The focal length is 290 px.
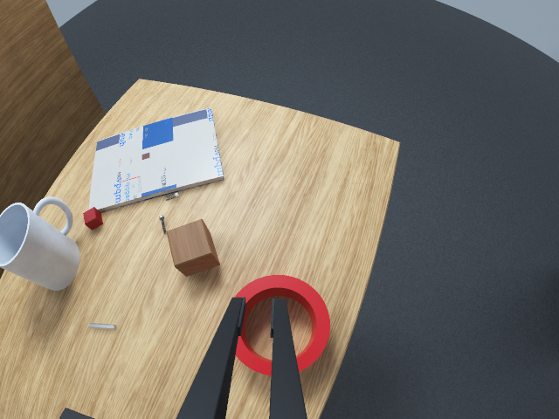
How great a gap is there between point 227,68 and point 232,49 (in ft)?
0.967

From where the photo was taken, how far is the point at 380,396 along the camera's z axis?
40.18 inches

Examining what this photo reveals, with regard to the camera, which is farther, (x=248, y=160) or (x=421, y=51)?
(x=421, y=51)

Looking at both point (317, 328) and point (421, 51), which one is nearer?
point (317, 328)

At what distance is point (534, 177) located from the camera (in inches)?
60.67

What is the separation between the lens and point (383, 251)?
1334 millimetres

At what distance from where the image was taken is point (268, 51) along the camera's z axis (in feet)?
6.930

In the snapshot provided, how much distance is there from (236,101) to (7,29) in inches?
21.80

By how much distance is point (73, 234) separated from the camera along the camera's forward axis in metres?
0.364

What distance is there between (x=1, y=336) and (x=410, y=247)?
152.8cm

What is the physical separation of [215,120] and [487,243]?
5.195 feet

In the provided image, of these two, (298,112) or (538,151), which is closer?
(298,112)

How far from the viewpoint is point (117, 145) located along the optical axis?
0.426 m

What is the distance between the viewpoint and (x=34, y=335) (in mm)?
288

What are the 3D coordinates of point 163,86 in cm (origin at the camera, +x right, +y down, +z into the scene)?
(-23.0, -24.3, 50.9)

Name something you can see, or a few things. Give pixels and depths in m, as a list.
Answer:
- mug (39, 246): 0.264 m
- bolt (162, 223): 0.365 m
- cube (93, 218): 0.352 m
- book (155, 161): 0.407 m
- block (192, 248): 0.307 m

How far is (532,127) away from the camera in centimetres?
178.5

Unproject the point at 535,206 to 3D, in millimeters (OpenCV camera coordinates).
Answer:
(1748, -21, 1432)
